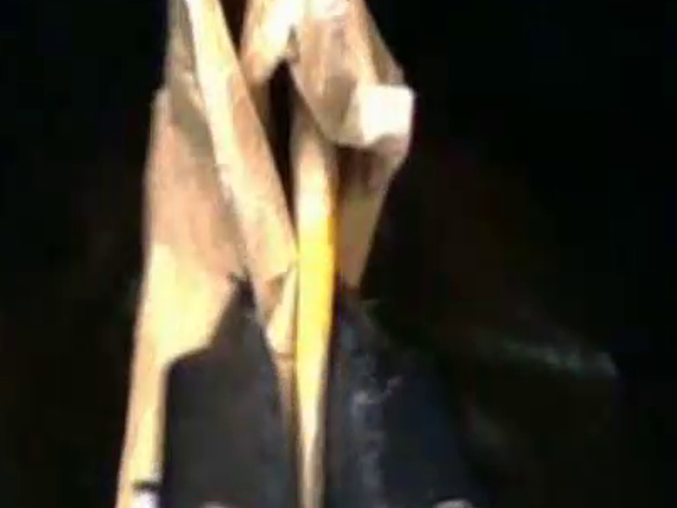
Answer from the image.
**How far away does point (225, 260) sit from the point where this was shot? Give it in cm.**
It's 13.7 cm away.

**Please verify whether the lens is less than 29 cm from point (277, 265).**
yes

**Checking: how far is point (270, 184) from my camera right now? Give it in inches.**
About 4.7 in.

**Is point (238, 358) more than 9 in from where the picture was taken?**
no

